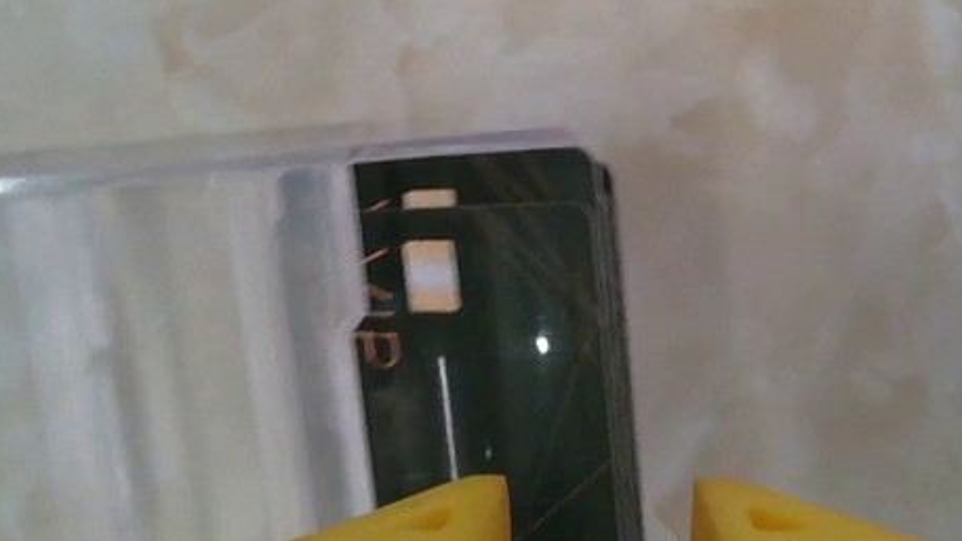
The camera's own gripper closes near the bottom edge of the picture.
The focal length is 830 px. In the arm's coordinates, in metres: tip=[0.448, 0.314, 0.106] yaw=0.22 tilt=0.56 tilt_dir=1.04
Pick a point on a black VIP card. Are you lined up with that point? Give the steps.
Black VIP card: at (502, 377)
Spot straight below the gripper: (517, 435)
Offset right in the picture ≈ -0.002 m
Offset up in the picture ≈ 0.009 m
Picture right, in the arm's axes = (cos(yaw), sin(yaw)) = (cos(0.22), sin(0.22)) = (0.976, 0.218)
Picture up, in the arm's axes = (-sin(yaw), cos(yaw)) = (-0.218, 0.976)
Move = offset right * picture right + offset up * picture up = -0.002 * (0.976, 0.218) + 0.009 * (-0.218, 0.976) = (-0.004, 0.008) m
Target = tip + move = (0.448, 0.314) + (-0.004, 0.008) = (0.444, 0.322) m
Distance to move = sqrt((-0.004)^2 + 0.008^2) = 0.009 m
Lined up (within 0.02 m)? 0.009 < 0.02, so yes
